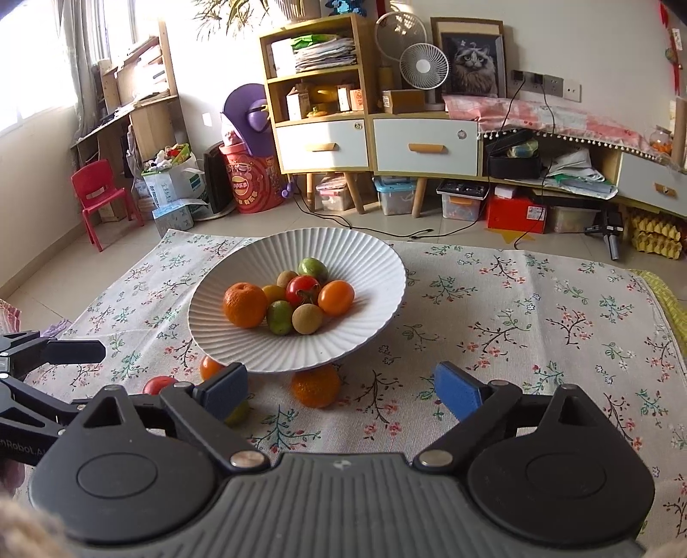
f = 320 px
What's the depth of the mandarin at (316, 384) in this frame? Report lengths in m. That's 0.221 m.
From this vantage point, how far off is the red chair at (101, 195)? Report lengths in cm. 155.0 cm.
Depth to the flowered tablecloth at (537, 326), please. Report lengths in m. Roughly 0.256 m.
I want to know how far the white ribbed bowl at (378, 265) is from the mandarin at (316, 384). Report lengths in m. Around 0.142 m, point to point.
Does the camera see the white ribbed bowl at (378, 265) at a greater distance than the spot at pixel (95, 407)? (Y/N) Y
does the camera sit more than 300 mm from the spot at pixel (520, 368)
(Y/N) N
